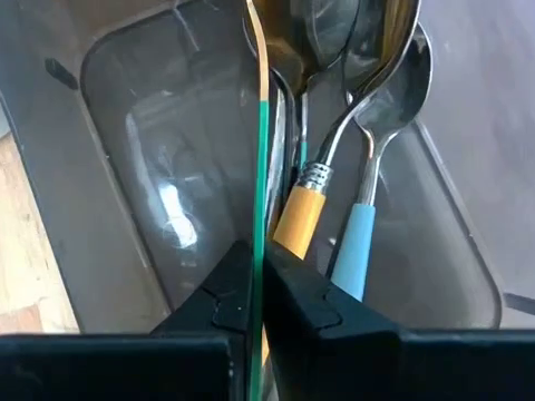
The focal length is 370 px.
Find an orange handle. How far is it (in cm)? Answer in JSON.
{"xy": [297, 217], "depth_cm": 11.9}
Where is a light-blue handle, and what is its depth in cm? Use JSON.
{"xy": [353, 241], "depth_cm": 12.7}
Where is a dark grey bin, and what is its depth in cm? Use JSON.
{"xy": [40, 133], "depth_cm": 15.0}
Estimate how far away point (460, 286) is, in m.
0.14
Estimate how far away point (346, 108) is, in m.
0.14
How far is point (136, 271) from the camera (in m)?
0.15
